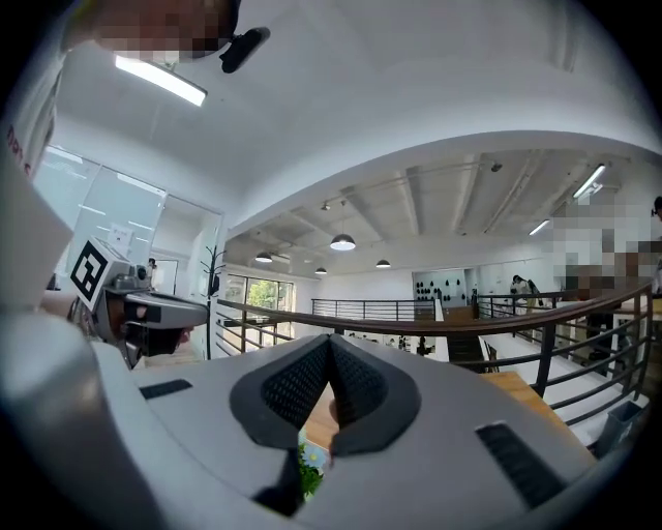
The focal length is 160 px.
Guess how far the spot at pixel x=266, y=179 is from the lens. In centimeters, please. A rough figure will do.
about 200 centimeters
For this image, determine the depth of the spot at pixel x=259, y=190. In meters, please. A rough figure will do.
about 2.04 meters
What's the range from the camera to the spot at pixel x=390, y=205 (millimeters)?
about 4110 millimeters
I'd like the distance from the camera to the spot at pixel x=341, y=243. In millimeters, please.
about 2994 millimeters
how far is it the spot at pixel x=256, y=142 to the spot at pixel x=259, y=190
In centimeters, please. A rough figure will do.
about 81 centimeters
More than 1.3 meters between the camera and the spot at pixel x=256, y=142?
yes
